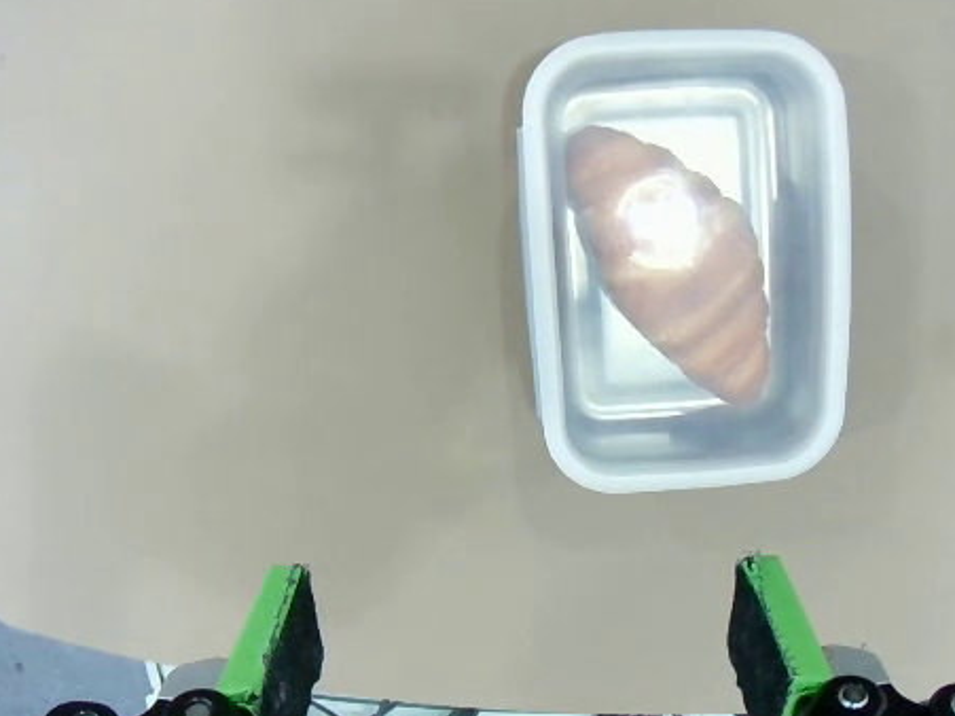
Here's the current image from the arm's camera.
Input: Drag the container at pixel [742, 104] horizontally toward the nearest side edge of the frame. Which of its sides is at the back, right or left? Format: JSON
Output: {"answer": "left"}
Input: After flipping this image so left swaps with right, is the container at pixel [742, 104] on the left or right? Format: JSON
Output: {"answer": "left"}
